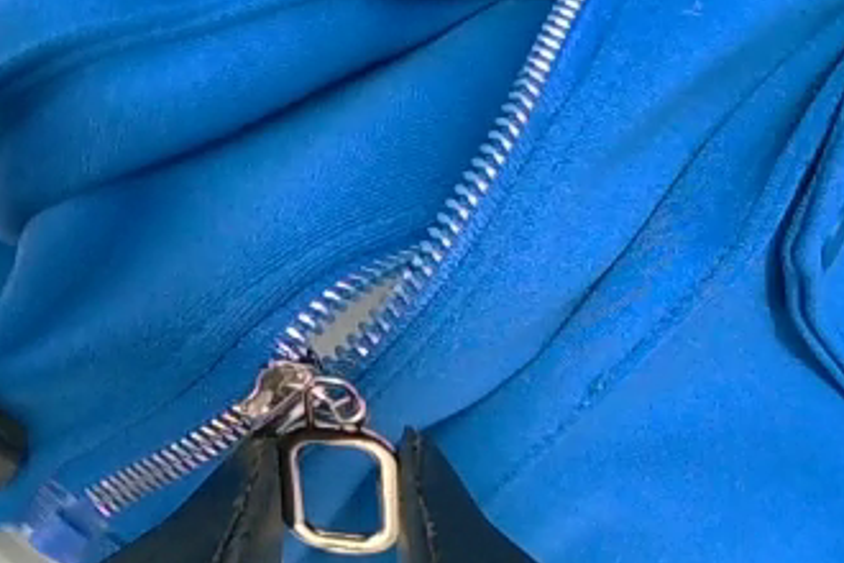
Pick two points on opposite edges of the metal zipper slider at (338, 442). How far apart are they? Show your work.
Physical span ≈ 2.6 cm
Edges: (338, 380), (338, 554)
Apparent span = 554 - 380 = 174 px
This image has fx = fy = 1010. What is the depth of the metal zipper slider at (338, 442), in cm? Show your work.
Distance = focal length * physical span / apparent span = 1010 * 2.6 / 174 = 15.1 cm
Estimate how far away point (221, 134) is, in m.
0.17
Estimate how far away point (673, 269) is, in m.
0.19
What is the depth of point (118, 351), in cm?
14.8
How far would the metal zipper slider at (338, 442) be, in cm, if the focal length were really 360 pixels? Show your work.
Distance = focal length * physical span / apparent span = 360 * 2.6 / 174 = 5.4 cm
